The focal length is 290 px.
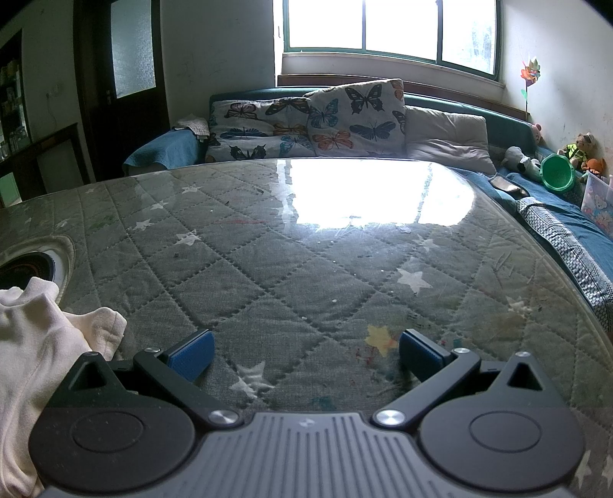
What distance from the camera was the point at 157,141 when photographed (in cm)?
116.7

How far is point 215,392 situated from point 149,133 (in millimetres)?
2383

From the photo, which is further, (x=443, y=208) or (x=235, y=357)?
(x=443, y=208)

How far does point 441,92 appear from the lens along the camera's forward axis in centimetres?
172.9

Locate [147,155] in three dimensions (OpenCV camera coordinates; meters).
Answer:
(-0.701, -0.481, 1.044)

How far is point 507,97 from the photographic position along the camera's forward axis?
1.792 metres

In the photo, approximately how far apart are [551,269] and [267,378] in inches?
10.75

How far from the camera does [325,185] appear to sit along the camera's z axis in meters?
0.332

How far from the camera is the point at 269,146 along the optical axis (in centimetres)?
140.2

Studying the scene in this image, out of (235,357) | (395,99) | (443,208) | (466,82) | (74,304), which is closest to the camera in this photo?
(235,357)

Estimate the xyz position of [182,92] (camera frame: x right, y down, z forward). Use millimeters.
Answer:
(-852, -1186, 1554)

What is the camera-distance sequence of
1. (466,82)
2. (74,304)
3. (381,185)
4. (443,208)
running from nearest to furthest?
(74,304)
(443,208)
(381,185)
(466,82)

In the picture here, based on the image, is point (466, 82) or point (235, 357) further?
point (466, 82)

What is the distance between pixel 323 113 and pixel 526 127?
1.518 meters

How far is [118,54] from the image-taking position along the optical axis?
4.961ft

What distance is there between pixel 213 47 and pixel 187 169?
5.408 ft

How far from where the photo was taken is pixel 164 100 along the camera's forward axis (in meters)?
1.577

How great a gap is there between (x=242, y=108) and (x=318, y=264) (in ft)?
5.178

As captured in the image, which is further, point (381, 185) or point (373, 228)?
point (381, 185)

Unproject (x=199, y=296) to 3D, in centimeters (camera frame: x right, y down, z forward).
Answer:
(-7.4, 2.2, 18.7)

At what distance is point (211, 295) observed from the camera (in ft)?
0.618

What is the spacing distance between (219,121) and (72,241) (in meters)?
1.482

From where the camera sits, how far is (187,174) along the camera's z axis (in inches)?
15.19
